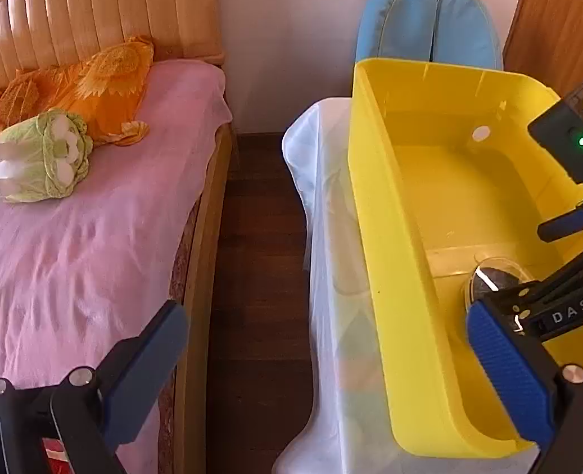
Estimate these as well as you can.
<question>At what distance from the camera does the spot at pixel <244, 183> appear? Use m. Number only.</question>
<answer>1.351</answer>
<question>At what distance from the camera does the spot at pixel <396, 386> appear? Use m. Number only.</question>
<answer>0.204</answer>
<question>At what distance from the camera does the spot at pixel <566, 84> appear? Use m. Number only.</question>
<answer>0.721</answer>
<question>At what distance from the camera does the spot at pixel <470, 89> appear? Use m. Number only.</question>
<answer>0.315</answer>
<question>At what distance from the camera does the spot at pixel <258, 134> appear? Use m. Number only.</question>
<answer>1.425</answer>
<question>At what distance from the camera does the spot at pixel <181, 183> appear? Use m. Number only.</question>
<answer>0.722</answer>
